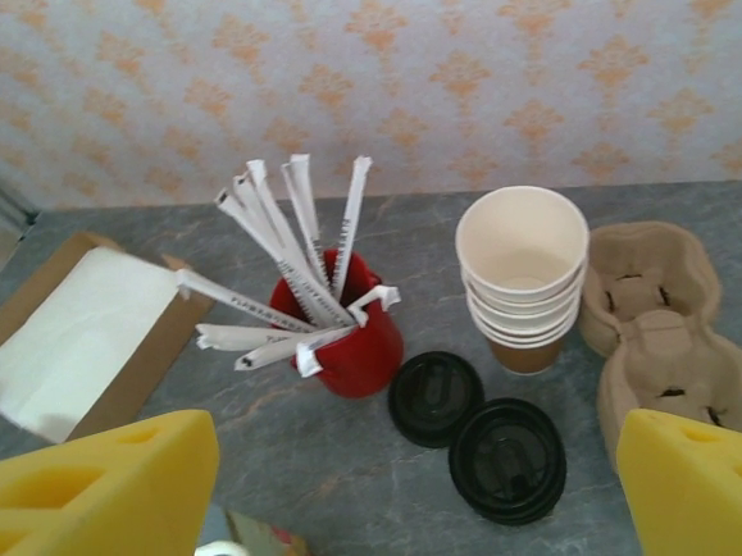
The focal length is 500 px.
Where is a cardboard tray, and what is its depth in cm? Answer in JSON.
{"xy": [144, 370], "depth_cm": 52.0}
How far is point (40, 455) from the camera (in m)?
0.07
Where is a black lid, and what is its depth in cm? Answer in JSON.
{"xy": [437, 388], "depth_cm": 46.0}
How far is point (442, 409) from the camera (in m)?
0.45
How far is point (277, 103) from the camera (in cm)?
55.6
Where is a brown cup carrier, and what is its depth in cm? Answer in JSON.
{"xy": [650, 299], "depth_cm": 43.3}
